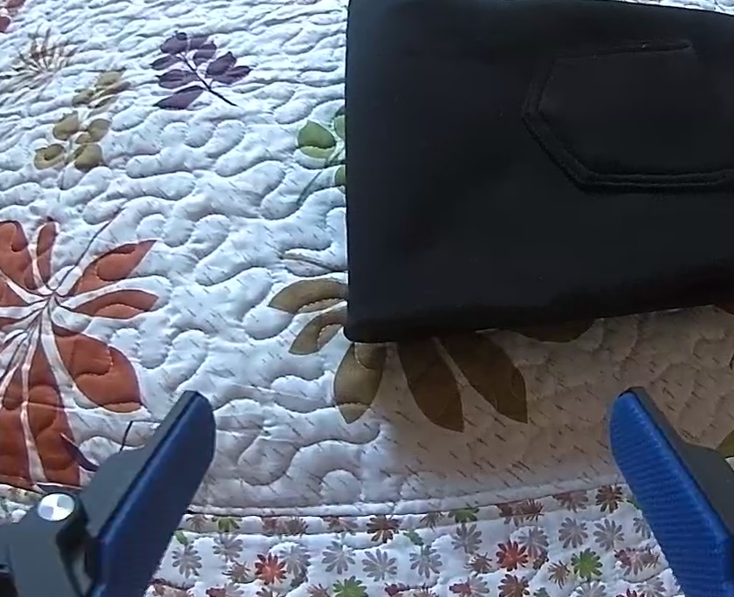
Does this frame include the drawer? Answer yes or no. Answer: No.
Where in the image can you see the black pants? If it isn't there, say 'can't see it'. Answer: x=597, y=167
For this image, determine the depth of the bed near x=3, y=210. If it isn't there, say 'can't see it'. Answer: Approximately 27.1 centimetres.
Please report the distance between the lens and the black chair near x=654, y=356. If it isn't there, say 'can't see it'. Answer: can't see it
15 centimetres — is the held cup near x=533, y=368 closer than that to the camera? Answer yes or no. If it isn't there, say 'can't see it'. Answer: can't see it
